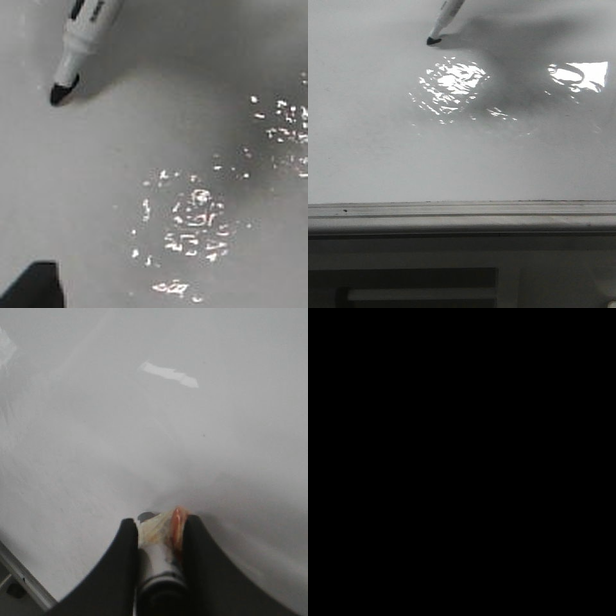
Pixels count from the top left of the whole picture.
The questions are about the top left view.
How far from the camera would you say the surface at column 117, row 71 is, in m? About 0.292 m
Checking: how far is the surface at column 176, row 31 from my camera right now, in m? About 0.312 m
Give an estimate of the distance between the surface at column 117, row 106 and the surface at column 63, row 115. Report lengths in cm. About 2.2 cm
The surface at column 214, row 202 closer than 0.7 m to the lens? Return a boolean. True
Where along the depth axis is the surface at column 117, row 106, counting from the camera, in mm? About 286 mm
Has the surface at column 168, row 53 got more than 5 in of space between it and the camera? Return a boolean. True
